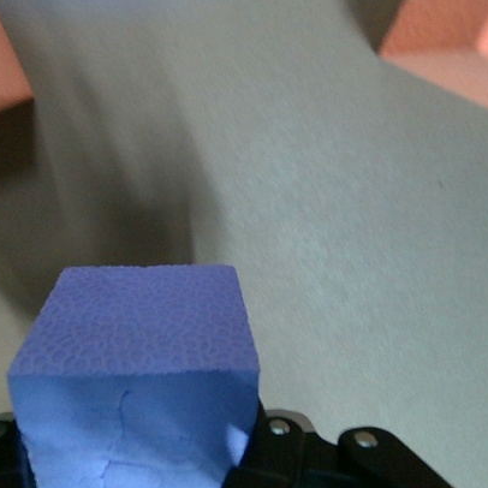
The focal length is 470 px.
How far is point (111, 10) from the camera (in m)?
0.165
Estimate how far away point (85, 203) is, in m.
0.181
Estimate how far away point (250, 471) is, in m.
0.090
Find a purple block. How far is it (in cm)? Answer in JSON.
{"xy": [135, 372], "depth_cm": 10.0}
